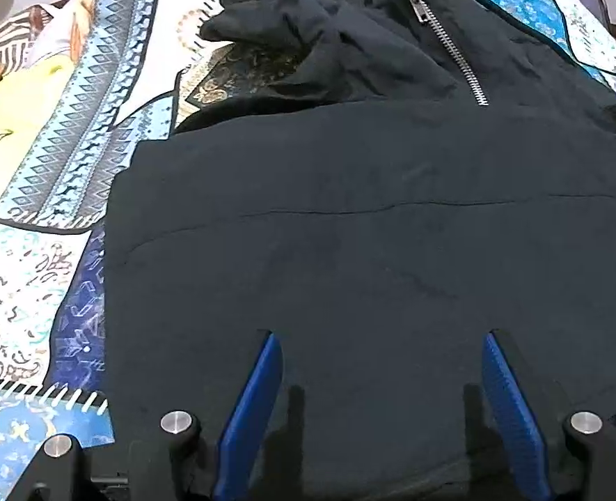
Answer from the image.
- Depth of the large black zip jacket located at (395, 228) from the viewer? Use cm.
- Approximately 20.4 cm.
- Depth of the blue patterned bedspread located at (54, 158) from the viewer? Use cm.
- Approximately 36.4 cm.
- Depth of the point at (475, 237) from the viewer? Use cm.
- Approximately 20.0 cm.
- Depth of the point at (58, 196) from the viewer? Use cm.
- Approximately 33.8 cm.
